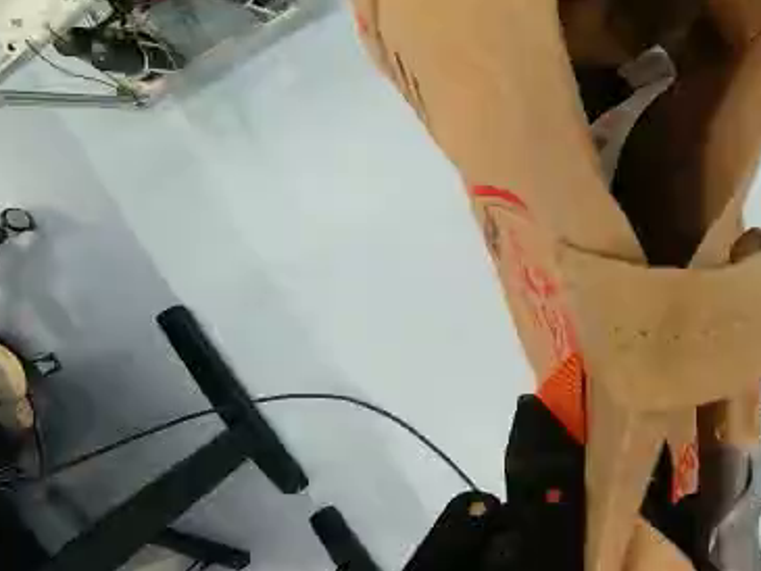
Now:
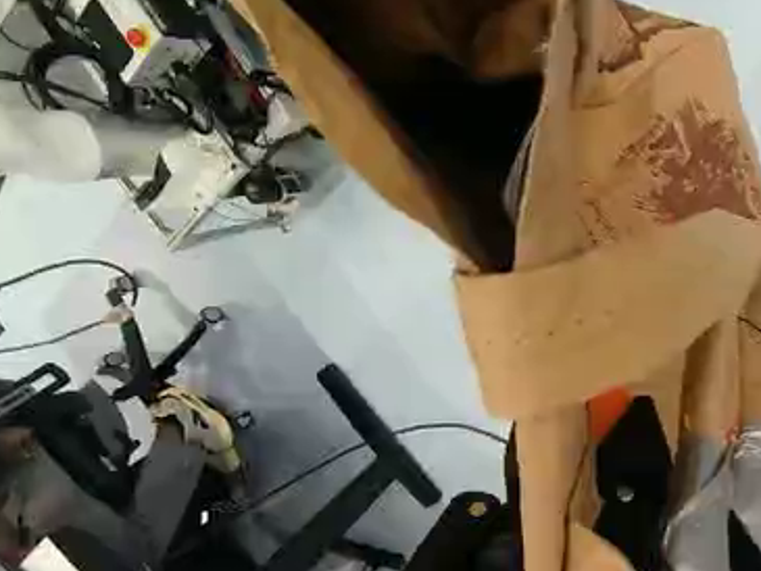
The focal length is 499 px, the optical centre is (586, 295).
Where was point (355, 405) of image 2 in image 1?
[205, 361]
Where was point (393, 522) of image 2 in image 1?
[239, 510]
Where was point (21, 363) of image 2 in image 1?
out of view
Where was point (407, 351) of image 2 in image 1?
[289, 300]
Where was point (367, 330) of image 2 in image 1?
[239, 268]
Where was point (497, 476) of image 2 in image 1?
[383, 462]
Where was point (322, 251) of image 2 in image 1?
[189, 157]
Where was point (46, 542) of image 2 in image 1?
out of view
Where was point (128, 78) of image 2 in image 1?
out of view
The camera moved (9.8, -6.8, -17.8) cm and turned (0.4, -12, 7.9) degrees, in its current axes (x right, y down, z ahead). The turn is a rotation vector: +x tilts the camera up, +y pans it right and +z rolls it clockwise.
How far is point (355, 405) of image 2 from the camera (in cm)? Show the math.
Match in image 1: (205, 361)
Lens distortion: small
Corrected for the turn = (205, 361) rotated by (-0.4, 12, -7.9) degrees = (360, 396)
Shift in y = 396 - 405 = -9 px, too small to triangulate
Depth by eye ~ 162.5 cm
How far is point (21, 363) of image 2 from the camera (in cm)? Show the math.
Match in image 1: out of view, so can't triangulate
Depth by eye ~ 207.2 cm
